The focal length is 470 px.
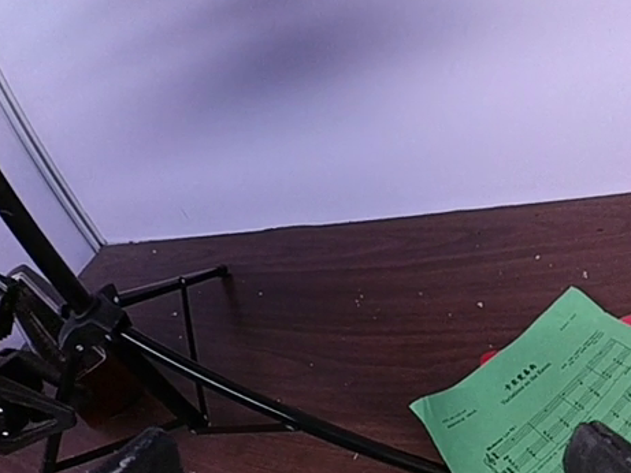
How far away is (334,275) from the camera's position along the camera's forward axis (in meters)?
0.570

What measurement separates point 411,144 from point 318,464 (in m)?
0.373

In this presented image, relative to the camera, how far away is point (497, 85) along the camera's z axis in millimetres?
460

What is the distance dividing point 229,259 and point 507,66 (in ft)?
1.540

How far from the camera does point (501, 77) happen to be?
0.452 m

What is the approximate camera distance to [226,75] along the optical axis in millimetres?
580

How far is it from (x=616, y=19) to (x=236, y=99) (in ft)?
1.546

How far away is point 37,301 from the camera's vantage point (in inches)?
18.13

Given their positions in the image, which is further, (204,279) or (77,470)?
(204,279)

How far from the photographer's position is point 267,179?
66.7 cm

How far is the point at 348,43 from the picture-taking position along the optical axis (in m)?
0.494

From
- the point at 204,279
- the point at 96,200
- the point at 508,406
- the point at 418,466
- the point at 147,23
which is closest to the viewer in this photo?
the point at 418,466

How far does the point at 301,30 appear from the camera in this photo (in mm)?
504

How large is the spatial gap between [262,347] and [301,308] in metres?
0.068

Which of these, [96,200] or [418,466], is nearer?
[418,466]

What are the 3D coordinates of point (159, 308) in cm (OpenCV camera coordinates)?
(-23.1, 10.7, 66.1)

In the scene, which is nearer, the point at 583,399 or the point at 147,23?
the point at 583,399

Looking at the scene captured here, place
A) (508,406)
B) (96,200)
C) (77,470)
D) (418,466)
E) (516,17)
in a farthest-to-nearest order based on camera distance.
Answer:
1. (96,200)
2. (77,470)
3. (516,17)
4. (508,406)
5. (418,466)

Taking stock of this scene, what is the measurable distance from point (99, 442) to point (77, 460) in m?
0.037

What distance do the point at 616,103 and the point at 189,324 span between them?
1.927 ft

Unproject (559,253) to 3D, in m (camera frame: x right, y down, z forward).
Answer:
(0.257, 0.021, 0.447)

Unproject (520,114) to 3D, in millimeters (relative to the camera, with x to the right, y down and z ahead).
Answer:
(227, -136, 469)

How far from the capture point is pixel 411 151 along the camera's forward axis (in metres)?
0.553
